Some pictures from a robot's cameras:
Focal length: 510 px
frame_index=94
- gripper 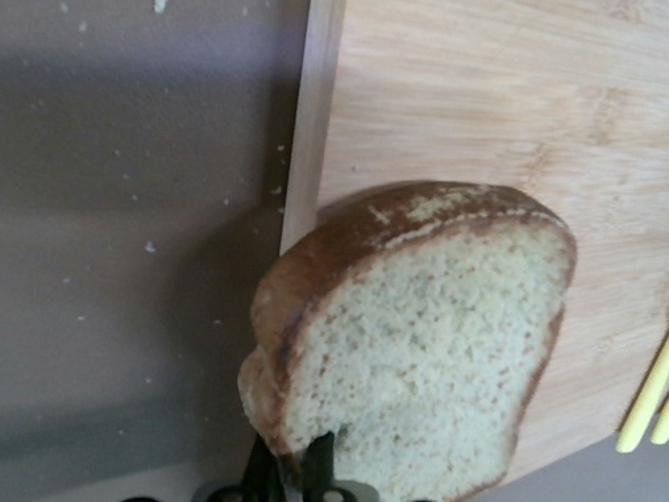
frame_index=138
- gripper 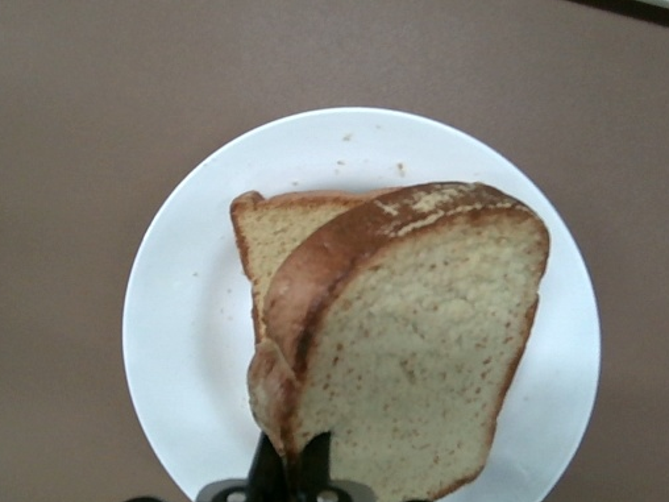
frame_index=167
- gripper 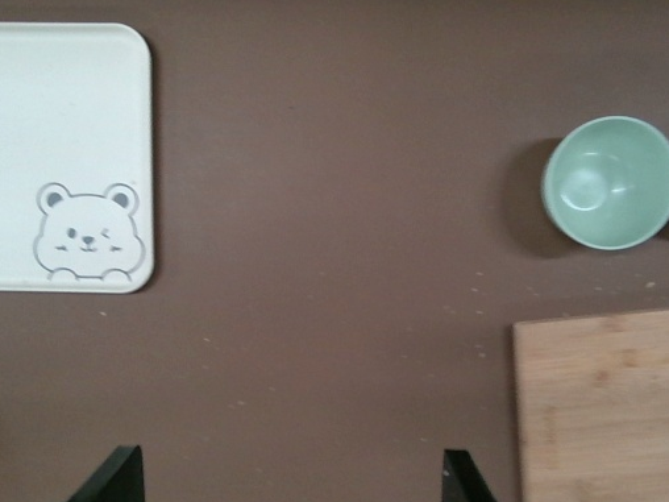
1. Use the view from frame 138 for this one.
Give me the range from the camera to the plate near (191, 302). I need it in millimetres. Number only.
237
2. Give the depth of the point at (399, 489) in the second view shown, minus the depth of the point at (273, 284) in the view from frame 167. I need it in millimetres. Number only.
-348
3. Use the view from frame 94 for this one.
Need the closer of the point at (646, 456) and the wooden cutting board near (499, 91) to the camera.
wooden cutting board near (499, 91)
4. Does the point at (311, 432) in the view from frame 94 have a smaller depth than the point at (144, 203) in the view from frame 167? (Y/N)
Y
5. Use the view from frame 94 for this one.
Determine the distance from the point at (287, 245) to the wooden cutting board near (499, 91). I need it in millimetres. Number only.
72
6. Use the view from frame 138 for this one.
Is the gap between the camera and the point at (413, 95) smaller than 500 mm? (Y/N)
Y
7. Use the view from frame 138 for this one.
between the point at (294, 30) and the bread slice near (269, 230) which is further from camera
point at (294, 30)
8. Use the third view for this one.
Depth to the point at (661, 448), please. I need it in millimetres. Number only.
509
